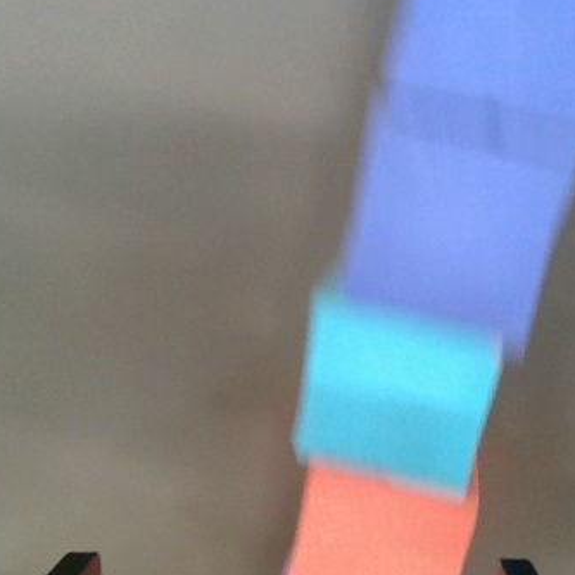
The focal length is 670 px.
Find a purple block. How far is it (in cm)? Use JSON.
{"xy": [453, 228], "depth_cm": 20.2}
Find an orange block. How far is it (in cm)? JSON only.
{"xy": [380, 546], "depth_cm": 24.3}
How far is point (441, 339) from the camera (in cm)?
21.1
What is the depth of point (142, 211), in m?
0.274
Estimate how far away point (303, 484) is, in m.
0.309
